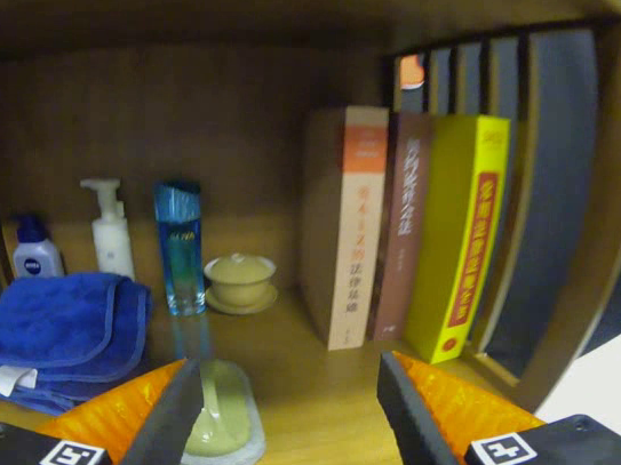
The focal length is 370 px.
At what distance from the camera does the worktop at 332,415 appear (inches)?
Roughly 11 inches from the viewpoint.

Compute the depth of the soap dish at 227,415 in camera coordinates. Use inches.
About 9 inches.

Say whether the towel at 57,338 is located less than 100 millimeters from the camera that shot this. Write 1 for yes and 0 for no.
0

